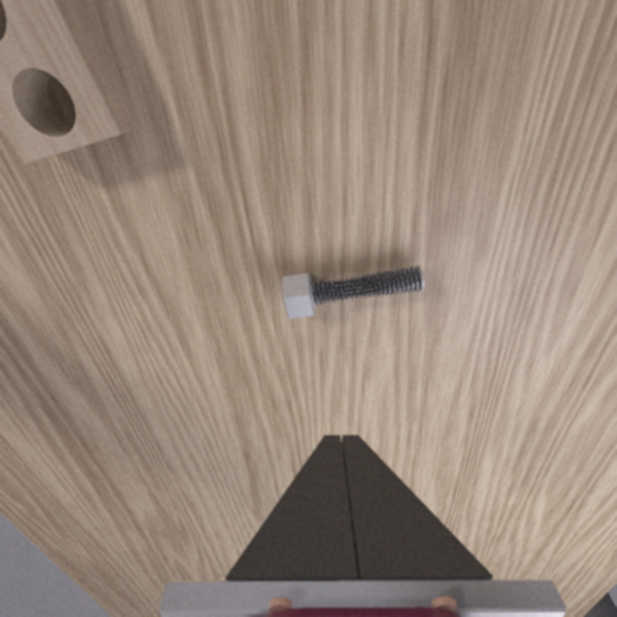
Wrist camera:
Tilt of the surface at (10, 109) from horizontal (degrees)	1 degree
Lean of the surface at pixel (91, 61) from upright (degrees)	1 degree
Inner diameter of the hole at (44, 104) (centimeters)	2.6 cm
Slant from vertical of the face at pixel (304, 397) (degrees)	90 degrees
